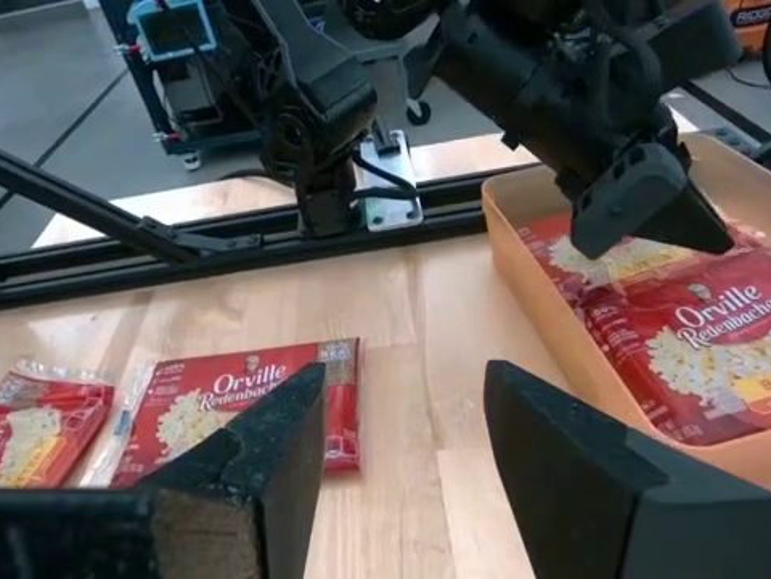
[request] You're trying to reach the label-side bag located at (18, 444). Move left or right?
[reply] left
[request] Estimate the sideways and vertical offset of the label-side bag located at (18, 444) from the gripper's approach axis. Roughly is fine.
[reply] 24 centimetres to the left, then 17 centimetres down
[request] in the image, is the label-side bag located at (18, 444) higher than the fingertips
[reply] no
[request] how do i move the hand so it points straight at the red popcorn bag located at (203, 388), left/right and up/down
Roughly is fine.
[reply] 12 centimetres to the left, then 14 centimetres down
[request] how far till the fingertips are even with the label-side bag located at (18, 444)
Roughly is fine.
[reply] about 20 centimetres
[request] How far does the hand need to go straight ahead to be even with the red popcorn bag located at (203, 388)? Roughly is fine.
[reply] about 22 centimetres
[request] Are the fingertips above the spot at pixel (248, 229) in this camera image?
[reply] no
